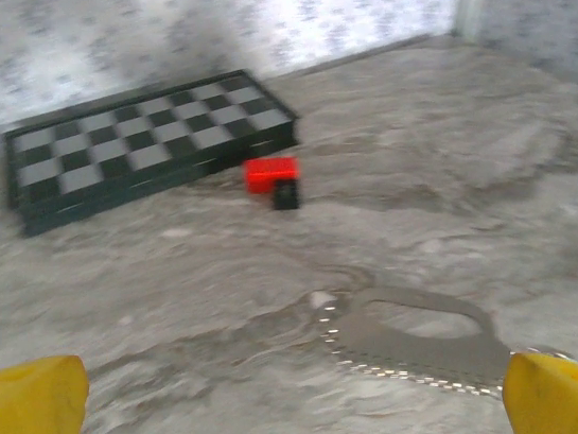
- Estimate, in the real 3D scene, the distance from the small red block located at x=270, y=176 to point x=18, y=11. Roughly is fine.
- 378 mm
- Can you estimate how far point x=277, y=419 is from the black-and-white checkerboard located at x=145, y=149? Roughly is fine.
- 350 mm
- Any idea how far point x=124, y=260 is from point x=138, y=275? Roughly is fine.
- 29 mm
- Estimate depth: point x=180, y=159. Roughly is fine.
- 494 mm
